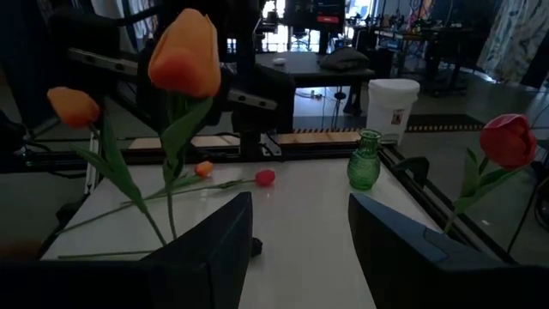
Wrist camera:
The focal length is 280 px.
**Question:** fingertips—the red flower seen at 508,138 distance?
[A] 0.326 m
[B] 0.181 m
[C] 1.053 m
[D] 0.586 m
**Answer:** [B] 0.181 m

**Question:** how far do the fingers have to go forward to get to the orange tulip seen at 184,64
[A] 0.038 m
[B] 0.008 m
[C] 0.013 m
[D] 0.022 m
**Answer:** [A] 0.038 m

**Question:** To center the orange tulip seen at 184,64 on the gripper's axis, what sideways and vertical motion is required?
[A] left 0.053 m; up 0.050 m
[B] left 0.053 m; down 0.050 m
[C] right 0.053 m; up 0.050 m
[D] right 0.053 m; down 0.050 m
**Answer:** [A] left 0.053 m; up 0.050 m

